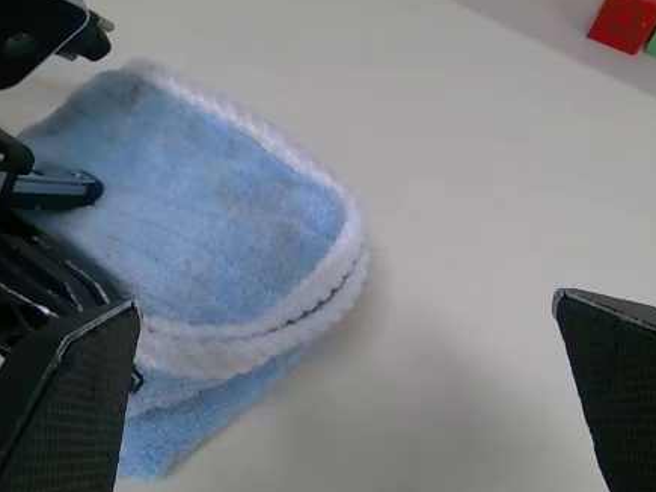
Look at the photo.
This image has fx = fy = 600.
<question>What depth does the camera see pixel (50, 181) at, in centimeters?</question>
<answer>18.2 cm, roughly.</answer>
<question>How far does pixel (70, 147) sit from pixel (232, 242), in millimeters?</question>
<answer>I'd say 74 mm.</answer>
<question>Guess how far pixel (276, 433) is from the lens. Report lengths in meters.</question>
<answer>The depth is 0.186 m.</answer>
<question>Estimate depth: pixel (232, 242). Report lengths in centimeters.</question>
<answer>Roughly 20.6 cm from the viewpoint.</answer>
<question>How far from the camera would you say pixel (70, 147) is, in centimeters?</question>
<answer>Estimated at 22.0 cm.</answer>
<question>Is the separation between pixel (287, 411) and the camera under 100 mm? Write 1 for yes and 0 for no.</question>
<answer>0</answer>
